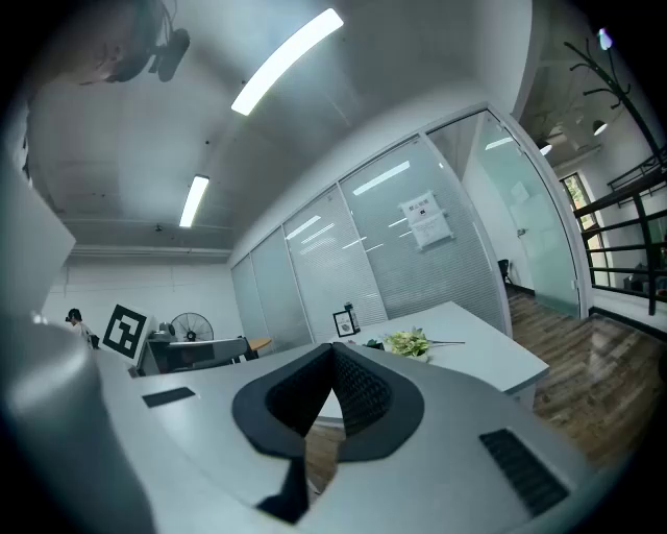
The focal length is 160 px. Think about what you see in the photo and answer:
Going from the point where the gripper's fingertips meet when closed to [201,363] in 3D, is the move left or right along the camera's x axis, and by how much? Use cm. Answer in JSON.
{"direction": "left", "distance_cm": 14.6}

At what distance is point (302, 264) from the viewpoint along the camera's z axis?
7.071 feet

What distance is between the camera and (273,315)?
259.1 cm

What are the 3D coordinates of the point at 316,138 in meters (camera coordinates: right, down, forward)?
(-0.271, -1.926, 1.974)

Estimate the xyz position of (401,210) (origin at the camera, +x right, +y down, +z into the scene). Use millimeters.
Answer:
(659, -552, 1425)

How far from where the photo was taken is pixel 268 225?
2610mm

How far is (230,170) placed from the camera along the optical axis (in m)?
2.361

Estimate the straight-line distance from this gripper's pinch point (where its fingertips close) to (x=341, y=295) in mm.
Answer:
1736

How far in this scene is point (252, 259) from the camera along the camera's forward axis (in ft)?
9.661

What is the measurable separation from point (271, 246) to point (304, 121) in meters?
2.053

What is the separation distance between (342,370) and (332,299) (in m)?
1.825

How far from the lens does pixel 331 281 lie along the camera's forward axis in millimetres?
1887

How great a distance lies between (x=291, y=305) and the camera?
2.315 m

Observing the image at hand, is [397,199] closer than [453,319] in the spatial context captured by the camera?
No

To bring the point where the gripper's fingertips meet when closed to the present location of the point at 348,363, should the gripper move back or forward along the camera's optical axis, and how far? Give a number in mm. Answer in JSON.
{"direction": "back", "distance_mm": 20}

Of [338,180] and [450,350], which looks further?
[338,180]

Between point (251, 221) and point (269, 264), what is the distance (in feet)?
3.577

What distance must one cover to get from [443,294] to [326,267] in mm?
1297

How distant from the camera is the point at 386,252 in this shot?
5.019ft

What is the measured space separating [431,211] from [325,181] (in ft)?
4.418

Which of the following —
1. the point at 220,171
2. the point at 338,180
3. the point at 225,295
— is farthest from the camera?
the point at 225,295

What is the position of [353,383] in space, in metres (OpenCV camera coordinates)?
(0.011, 0.067, 0.078)

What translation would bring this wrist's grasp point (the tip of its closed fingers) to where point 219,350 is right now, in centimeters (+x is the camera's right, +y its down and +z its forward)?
(-13.3, 5.0, 4.7)

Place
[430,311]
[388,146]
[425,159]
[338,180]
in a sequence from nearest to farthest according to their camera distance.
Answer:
[430,311], [425,159], [388,146], [338,180]

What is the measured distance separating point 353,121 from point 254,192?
2.286 meters

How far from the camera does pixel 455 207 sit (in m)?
1.152

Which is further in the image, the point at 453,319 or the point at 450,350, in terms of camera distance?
the point at 453,319
